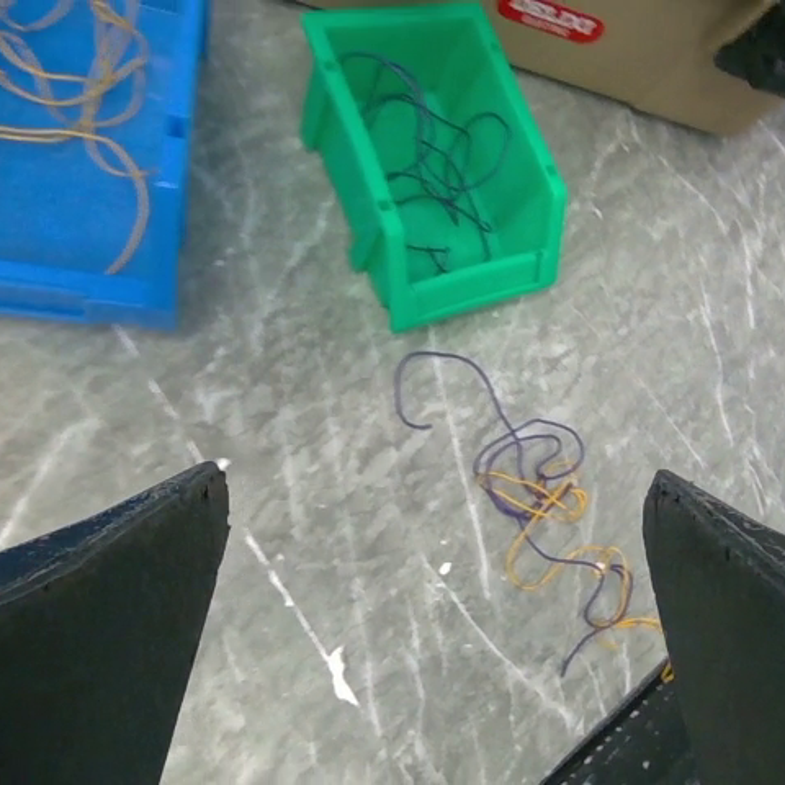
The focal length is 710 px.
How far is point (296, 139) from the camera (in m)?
0.463
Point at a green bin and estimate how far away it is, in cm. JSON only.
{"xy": [424, 138], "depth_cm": 49.5}
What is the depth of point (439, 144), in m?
0.496
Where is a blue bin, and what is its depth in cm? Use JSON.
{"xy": [25, 208], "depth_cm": 38.5}
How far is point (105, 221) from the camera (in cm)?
39.9
